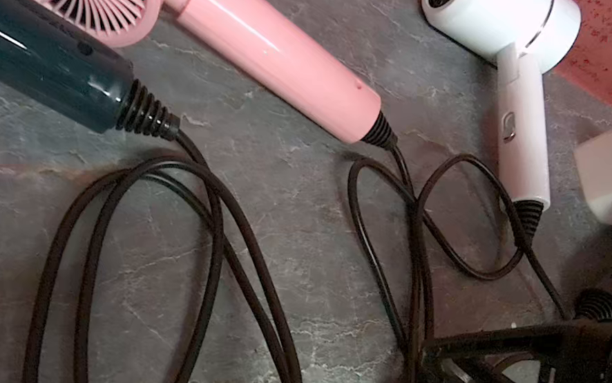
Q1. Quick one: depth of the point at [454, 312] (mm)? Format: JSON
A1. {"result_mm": 305}

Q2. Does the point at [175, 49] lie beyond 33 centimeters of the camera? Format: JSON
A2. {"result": false}

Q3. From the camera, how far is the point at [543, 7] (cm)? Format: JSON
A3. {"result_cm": 41.3}

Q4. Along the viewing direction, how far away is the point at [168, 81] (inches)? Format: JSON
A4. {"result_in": 9.6}

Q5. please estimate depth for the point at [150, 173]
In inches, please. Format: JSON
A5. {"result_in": 8.4}

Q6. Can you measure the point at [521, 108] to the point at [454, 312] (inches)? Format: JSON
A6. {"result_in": 6.7}

